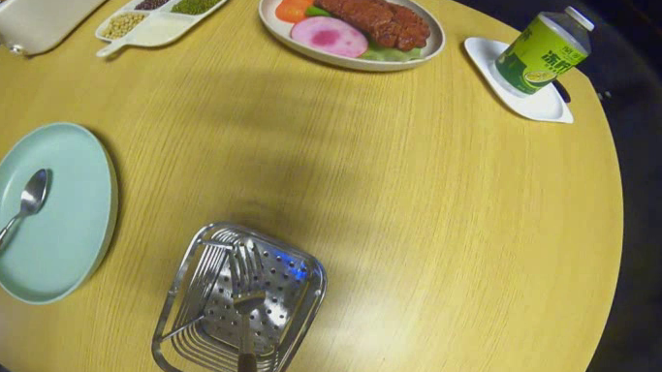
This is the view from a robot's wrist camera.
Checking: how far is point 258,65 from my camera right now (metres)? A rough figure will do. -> 0.30 metres.
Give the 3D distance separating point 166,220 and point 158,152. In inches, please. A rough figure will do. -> 3 inches.
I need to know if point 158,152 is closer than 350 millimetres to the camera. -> Yes.
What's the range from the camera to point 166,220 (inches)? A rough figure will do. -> 10 inches.
